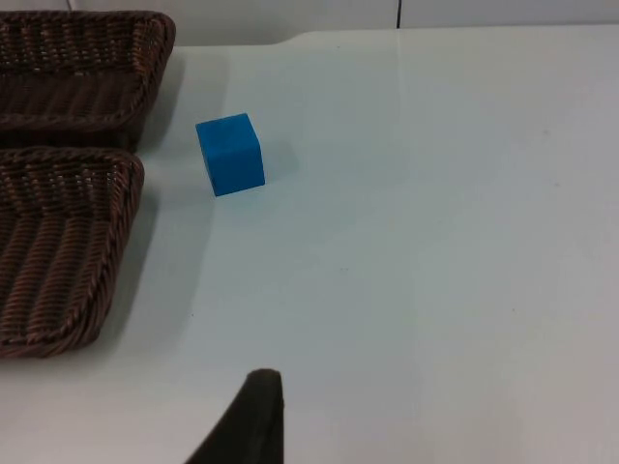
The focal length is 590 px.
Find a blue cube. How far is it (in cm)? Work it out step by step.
Pixel: (231, 153)
Edge pixels: (223, 118), (241, 190)
Apparent span = √((241 − 223)² + (190 − 118)²) = 74 px
Actual span ≈ 6.8 cm
Depth = focal length × actual span / apparent span = 590 × 6.8 / 74 = 54.2 cm
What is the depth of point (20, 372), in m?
0.44
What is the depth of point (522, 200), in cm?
53.0
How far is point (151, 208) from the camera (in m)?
0.54
